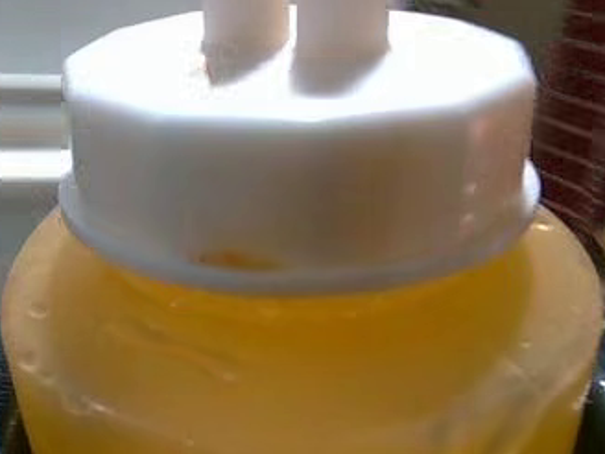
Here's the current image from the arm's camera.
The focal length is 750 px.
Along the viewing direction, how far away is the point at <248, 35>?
6.4 cm.

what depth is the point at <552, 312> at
Somewhere near 6.6 cm.

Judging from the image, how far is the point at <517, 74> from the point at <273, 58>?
Around 2.0 cm, point to point.

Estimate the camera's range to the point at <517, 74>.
6.3 cm from the camera.

